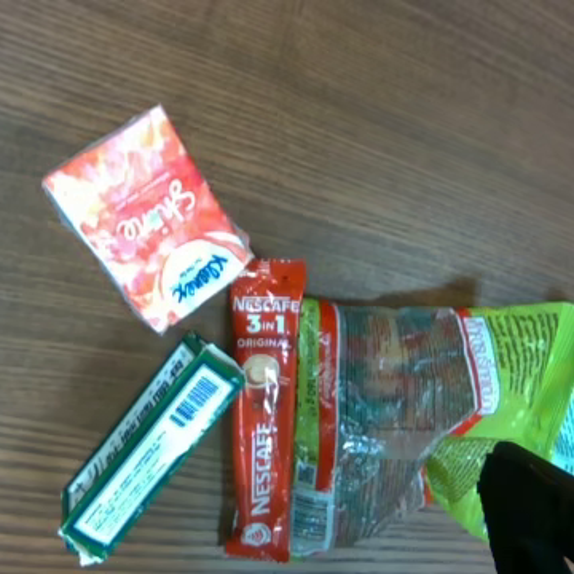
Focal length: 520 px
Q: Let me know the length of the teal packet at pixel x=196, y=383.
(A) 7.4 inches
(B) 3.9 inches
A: B
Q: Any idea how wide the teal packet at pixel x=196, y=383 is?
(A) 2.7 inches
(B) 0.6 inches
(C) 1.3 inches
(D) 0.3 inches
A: C
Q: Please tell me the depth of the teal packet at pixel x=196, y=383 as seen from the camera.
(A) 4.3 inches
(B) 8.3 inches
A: B
